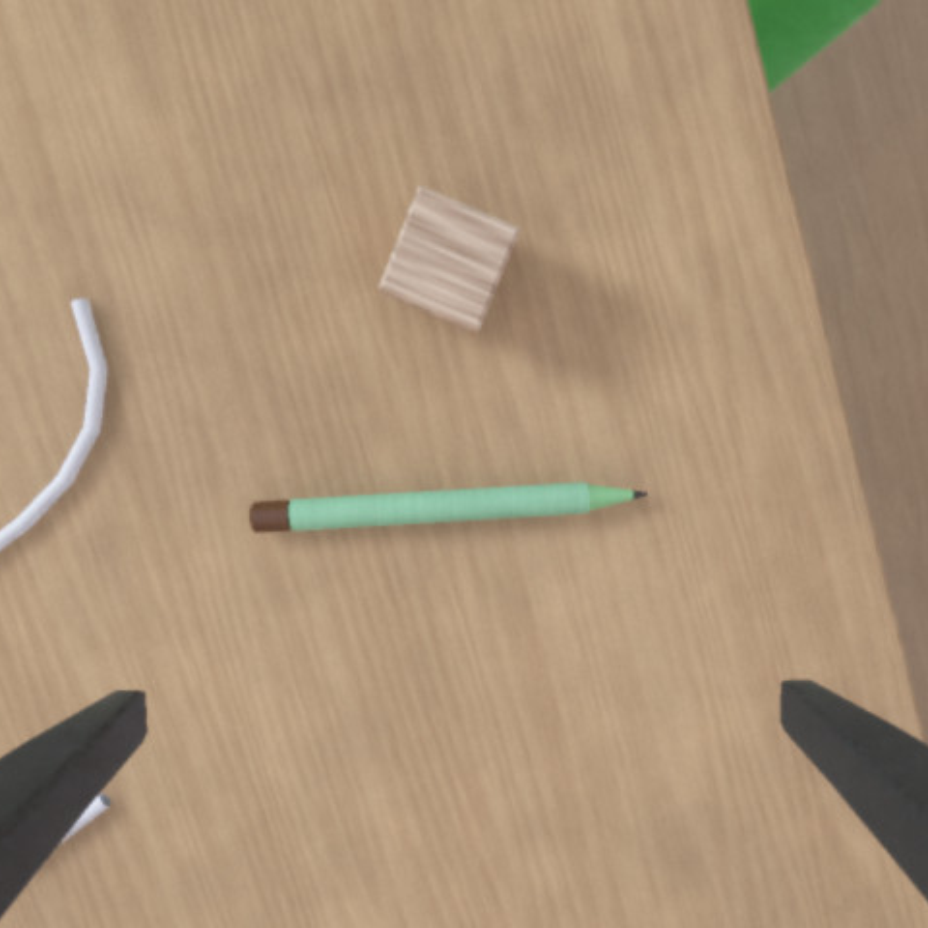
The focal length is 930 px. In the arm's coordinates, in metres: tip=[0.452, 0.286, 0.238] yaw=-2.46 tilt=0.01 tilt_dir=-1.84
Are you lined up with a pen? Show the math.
Pen: at (434, 507)
Spot straight below the gripper: (458, 518)
Error right in the picture ≈ -0.008 m
Error up in the picture ≈ 0.005 m
Picture right, in the arm's axes = (cos(yaw), sin(yaw)) = (cos(-2.46), sin(-2.46)) = (-0.777, -0.630)
Picture up, in the arm's axes = (-sin(yaw), cos(yaw)) = (0.630, -0.777)
Move = error right × picture right + error up × picture up = -0.008 × (-0.777, -0.630) + 0.005 × (0.630, -0.777) = (0.009, 0.001) m
Target = tip + move = (0.452, 0.286) + (0.009, 0.001) = (0.461, 0.287) m
Length of the move = √(0.009² + 0.001²) = 0.009 m
Lined up (within 0.02 m)? 0.009 < 0.02, so yes
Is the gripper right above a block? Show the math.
Block: at (449, 260)
Spot straight below the gripper: (458, 518)
Error right in the picture ≈ -0.003 m
Error up in the picture ≈ 0.079 m
Picture right, in the arm's axes = (cos(yaw), sin(yaw)) = (cos(-2.46), sin(-2.46)) = (-0.777, -0.630)
Picture up, in the arm's axes = (-sin(yaw), cos(yaw)) = (0.630, -0.777)
Move = error right × picture right + error up × picture up = -0.003 × (-0.777, -0.630) + 0.079 × (0.630, -0.777) = (0.052, -0.059) m
Target = tip + move = (0.452, 0.286) + (0.052, -0.059) = (0.504, 0.227) m
Length of the move = √(0.052² + (-0.059)²) = 0.079 m
Lined up (within 0.02 m)? 0.079 ≥ 0.02, so no
